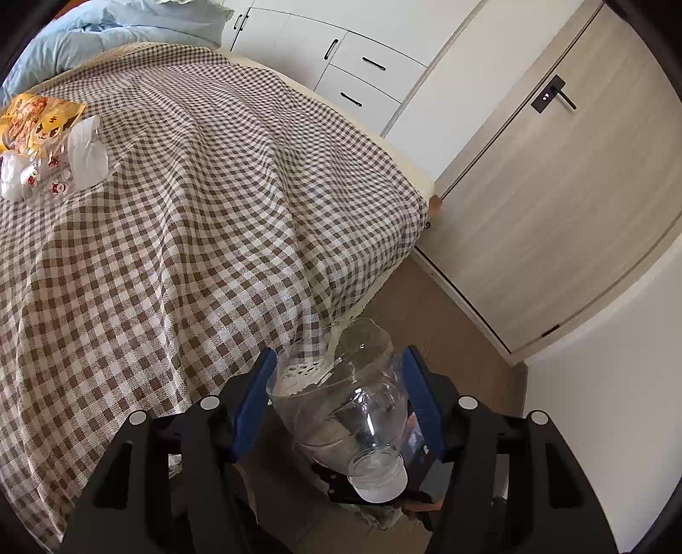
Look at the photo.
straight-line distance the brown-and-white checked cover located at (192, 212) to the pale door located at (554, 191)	42.6 inches
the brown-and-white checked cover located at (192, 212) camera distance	6.9 inches
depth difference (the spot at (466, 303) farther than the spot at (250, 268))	36.1 inches
